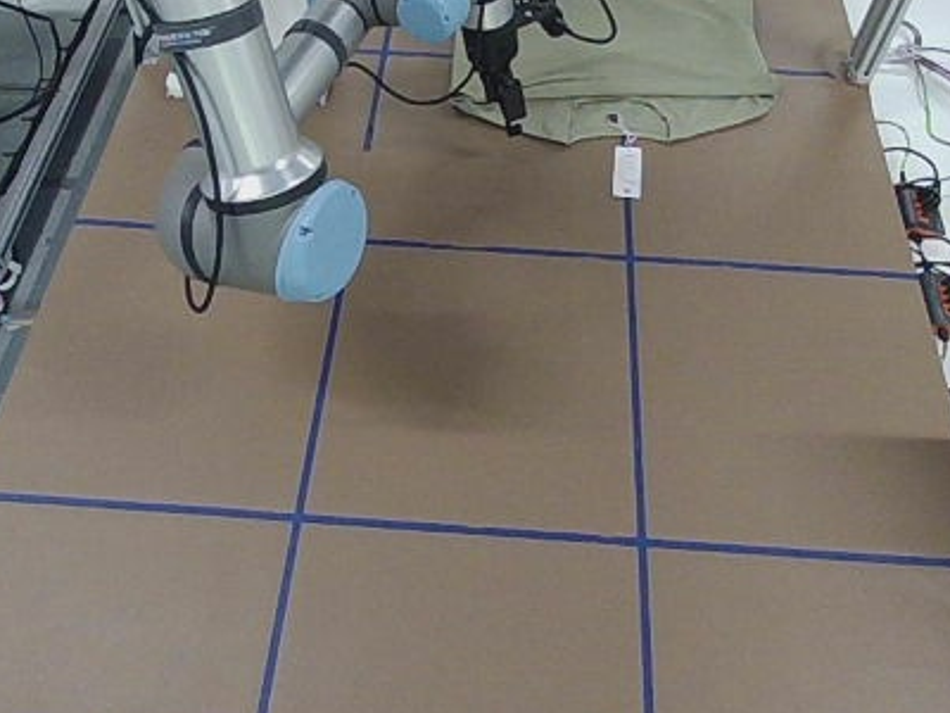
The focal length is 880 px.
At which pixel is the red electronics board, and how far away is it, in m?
(917, 203), 1.375 m
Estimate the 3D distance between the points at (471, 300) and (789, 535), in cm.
48.7
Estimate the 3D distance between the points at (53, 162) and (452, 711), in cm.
198.0
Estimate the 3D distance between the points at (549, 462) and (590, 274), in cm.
28.6
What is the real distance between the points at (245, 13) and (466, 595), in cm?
64.9
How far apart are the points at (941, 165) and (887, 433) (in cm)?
59.5
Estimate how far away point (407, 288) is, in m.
1.201
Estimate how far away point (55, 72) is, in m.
2.429
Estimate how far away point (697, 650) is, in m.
0.938
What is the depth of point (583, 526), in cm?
101.6
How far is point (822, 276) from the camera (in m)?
1.220
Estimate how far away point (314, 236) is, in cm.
78.3
